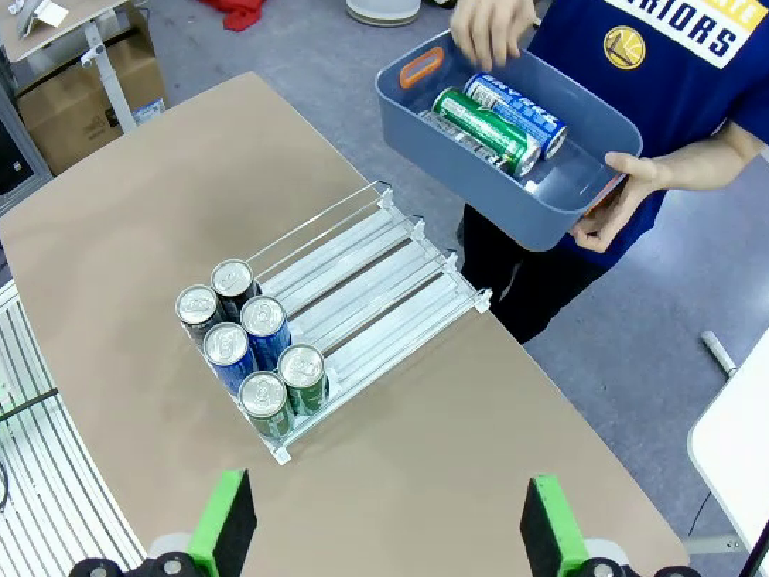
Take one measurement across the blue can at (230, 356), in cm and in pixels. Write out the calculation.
Real span ≈ 4.8 cm
Opposite edges: (214, 368), (249, 344)
Apparent span = sqrt((249 - 214)^2 + (368 - 344)^2) = 42 px
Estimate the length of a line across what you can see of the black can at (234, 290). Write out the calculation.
Real span ≈ 4.8 cm
Opposite edges: (219, 298), (254, 281)
Apparent span = sqrt((254 - 219)^2 + (298 - 281)^2) = 39 px
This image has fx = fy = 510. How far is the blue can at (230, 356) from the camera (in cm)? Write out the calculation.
Distance = focal length * real span / apparent span = 510 * 4.8 / 42 = 58.3 cm
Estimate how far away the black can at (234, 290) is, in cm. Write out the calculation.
Distance = focal length * real span / apparent span = 510 * 4.8 / 39 = 62.8 cm
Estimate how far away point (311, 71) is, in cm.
209.4
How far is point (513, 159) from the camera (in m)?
0.544
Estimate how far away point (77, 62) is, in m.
1.596
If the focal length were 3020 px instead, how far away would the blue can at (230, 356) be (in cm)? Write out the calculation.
Distance = focal length * real span / apparent span = 3020 * 4.8 / 42 = 345.1 cm
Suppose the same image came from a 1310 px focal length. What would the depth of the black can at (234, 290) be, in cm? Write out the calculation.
Distance = focal length * real span / apparent span = 1310 * 4.8 / 39 = 161.2 cm
